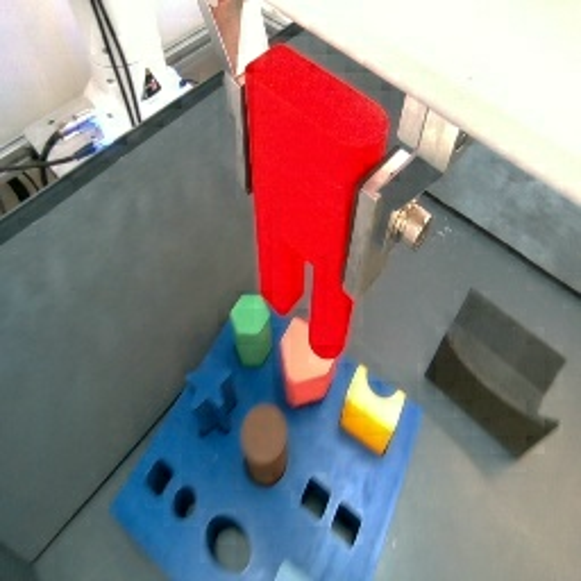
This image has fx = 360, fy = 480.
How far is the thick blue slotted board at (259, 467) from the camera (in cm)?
33.1
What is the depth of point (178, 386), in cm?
43.0
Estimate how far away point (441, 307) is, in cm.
49.4
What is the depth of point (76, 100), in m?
0.717
